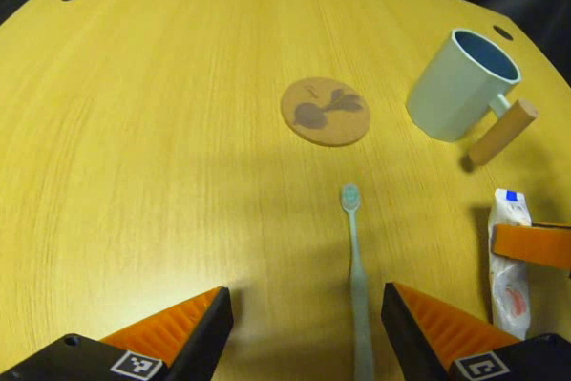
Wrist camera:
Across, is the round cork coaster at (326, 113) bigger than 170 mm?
no
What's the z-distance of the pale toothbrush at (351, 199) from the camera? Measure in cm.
22.5 cm
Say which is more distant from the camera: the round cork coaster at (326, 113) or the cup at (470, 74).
the round cork coaster
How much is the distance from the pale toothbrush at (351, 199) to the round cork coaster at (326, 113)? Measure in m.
0.096 m
